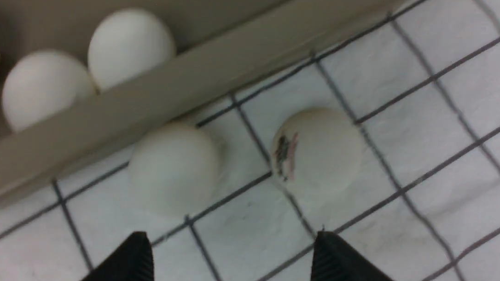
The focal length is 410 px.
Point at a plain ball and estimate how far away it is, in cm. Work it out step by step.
Pixel: (132, 46)
Opposite edges: (88, 62), (165, 25)
Span in the image = sqrt((165 - 88)**2 + (62 - 25)**2) = 85 px
True span ~ 3.9 cm
Distance = focal length * true span / span in the image = 410 * 3.9 / 85 = 18.8 cm
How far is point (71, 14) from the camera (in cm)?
22.0
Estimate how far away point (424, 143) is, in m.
0.207
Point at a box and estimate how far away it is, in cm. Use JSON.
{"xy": [247, 30], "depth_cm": 11.8}
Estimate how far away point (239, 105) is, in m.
0.209
